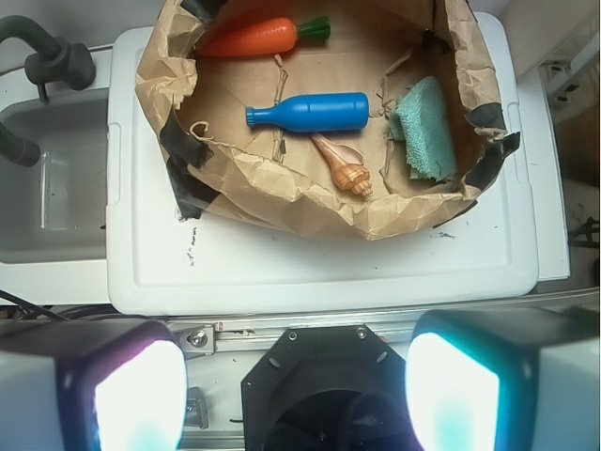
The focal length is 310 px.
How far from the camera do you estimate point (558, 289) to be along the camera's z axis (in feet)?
0.934

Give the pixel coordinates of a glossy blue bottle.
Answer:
[310,113]

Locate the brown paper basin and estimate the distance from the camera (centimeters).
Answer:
(281, 192), 18.2 centimeters

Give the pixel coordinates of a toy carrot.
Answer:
(258, 37)

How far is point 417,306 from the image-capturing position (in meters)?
0.286

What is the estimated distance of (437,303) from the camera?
0.940ft

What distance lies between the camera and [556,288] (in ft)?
0.933

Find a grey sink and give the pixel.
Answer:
(48, 188)

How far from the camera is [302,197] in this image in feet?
0.596

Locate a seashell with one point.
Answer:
[344, 169]

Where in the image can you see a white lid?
[329, 264]

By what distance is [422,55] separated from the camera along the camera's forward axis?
0.291m

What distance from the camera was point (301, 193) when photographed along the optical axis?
0.181 meters
